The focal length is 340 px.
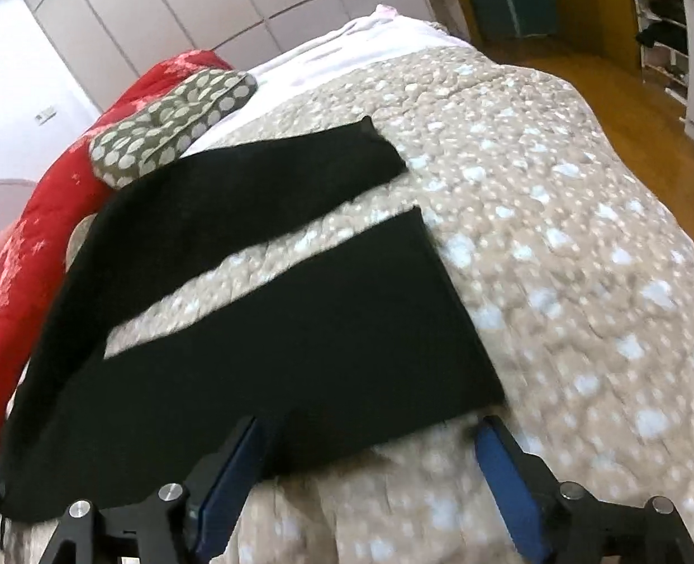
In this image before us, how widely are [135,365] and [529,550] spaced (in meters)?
0.261

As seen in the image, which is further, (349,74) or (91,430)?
(349,74)

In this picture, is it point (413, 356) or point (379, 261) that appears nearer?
point (413, 356)

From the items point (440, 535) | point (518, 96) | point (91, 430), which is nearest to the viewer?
point (440, 535)

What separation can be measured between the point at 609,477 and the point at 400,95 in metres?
0.355

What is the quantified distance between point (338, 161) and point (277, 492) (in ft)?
0.689

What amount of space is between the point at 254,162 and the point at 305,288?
139mm

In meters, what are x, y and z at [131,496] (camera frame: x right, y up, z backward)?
(-0.130, -0.118, -0.143)

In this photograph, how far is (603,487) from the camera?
0.242 ft

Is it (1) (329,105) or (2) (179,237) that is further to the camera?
(1) (329,105)

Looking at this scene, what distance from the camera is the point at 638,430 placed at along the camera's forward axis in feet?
0.257

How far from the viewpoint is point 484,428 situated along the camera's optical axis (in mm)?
96

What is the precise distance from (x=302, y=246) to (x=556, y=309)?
153 millimetres

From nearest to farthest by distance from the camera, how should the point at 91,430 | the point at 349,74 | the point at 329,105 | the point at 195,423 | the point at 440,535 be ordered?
the point at 440,535 < the point at 195,423 < the point at 91,430 < the point at 329,105 < the point at 349,74

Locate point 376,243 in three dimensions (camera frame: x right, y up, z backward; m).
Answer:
(0.014, 0.019, -0.169)

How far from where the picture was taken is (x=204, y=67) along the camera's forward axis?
1031mm

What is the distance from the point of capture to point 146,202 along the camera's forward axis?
0.260m

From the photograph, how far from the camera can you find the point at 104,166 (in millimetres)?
566

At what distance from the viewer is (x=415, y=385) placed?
0.393 ft

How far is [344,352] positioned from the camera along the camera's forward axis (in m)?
0.142

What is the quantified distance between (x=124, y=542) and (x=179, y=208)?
10.26 inches

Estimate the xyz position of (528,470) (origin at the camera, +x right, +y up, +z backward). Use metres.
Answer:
(0.047, -0.047, -0.070)

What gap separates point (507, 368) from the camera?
117 millimetres
